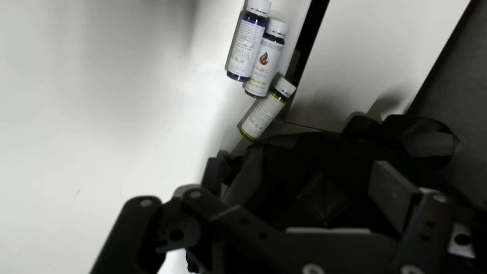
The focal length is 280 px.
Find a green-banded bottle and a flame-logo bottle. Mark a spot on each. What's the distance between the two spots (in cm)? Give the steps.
Green-banded bottle: at (266, 112), depth ~ 30.4 cm
Flame-logo bottle: at (267, 64), depth ~ 27.8 cm
Gap across the image ~ 4.5 cm
Depth gap = 30.4 - 27.8 = 2.6 cm
Distance = sqrt(gap across the image**2 + depth gap**2) = sqrt(4.5**2 + 2.6**2) = 5.2 cm
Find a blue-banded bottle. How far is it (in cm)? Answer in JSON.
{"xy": [247, 45], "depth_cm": 26.8}
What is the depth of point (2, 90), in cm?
27.5
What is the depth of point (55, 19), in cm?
25.4
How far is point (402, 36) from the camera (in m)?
0.31
